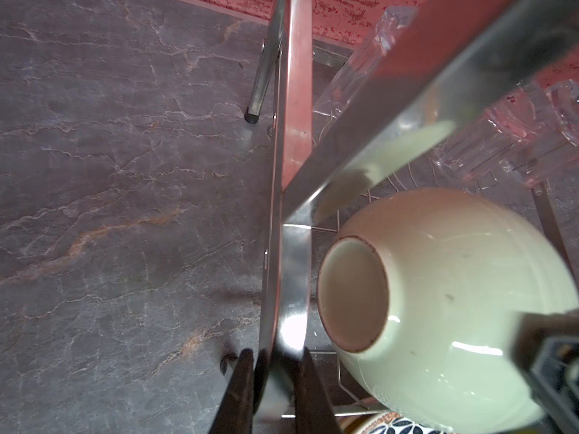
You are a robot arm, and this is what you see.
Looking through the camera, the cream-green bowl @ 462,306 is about 106 mm away.
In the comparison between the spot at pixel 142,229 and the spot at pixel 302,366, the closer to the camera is the spot at pixel 302,366.
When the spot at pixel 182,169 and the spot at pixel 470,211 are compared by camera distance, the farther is the spot at pixel 182,169.
